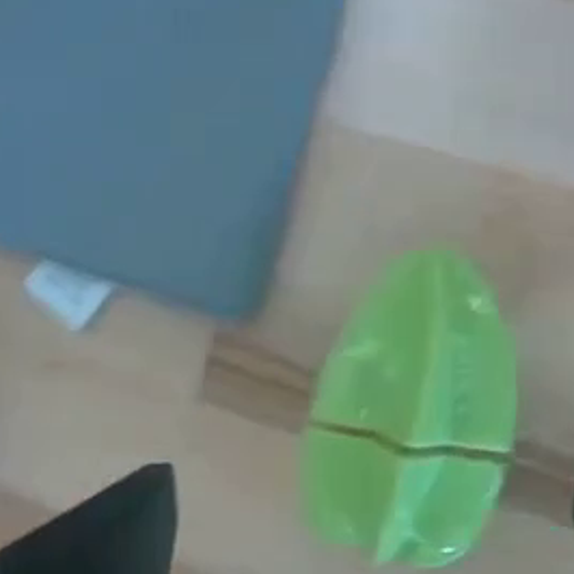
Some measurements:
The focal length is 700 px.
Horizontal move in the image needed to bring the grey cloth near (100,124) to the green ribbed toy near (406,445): right.
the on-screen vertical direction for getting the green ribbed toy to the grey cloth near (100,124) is up
